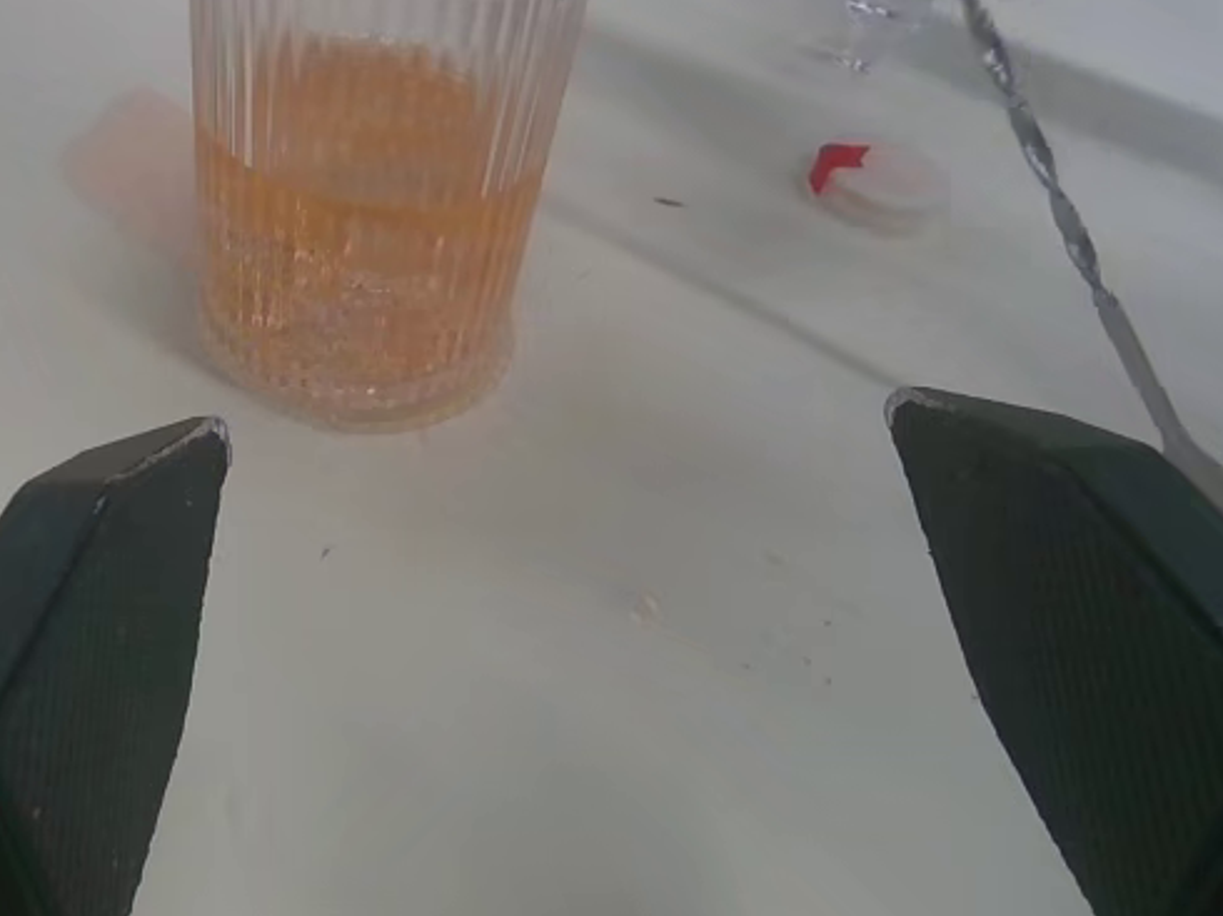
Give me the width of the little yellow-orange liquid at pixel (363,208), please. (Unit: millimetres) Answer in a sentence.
The width of the little yellow-orange liquid at pixel (363,208) is 63 mm.

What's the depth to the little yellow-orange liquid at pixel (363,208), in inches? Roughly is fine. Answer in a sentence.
In camera coordinates, the little yellow-orange liquid at pixel (363,208) has a depth of 7 in.

